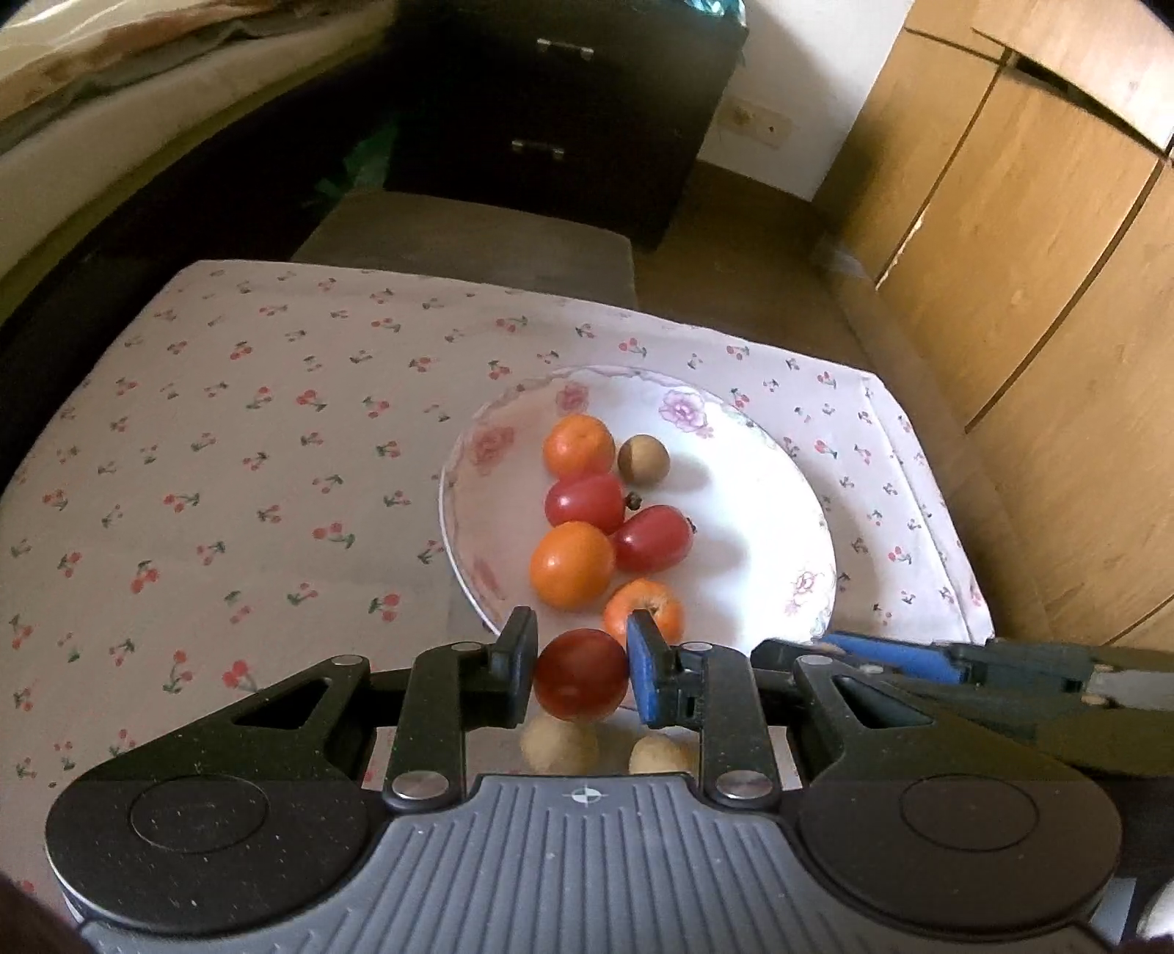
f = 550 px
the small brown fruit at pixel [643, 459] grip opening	2.6 centimetres
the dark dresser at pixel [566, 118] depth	77.8 centimetres
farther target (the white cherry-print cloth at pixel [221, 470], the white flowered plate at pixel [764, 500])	the white flowered plate
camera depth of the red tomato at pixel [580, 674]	13.7 centimetres
